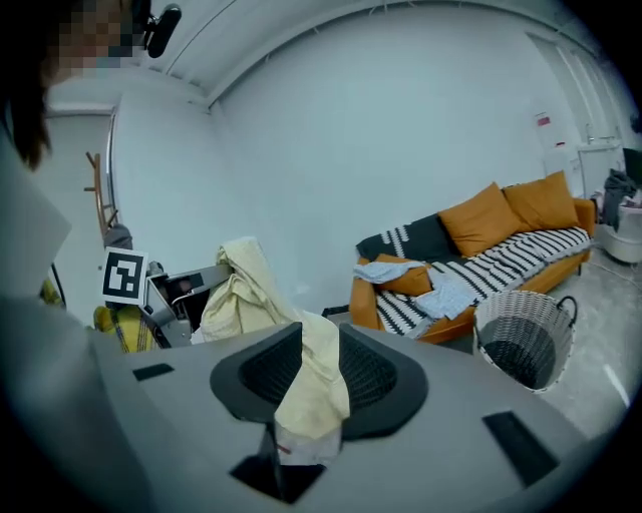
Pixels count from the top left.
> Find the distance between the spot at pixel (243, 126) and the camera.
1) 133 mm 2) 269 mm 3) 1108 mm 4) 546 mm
3)
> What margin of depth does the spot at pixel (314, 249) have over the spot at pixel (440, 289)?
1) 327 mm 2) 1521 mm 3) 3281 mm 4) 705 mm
4)
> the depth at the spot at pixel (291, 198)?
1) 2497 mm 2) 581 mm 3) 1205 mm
3)
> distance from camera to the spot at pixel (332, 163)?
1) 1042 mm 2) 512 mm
1)
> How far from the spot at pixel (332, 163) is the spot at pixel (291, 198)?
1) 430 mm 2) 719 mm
1)
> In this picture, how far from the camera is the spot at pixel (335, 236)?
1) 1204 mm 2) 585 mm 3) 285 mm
1)
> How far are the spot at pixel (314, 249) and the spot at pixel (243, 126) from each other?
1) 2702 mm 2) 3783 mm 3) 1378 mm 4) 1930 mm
3)
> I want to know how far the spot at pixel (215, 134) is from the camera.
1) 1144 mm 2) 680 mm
1)
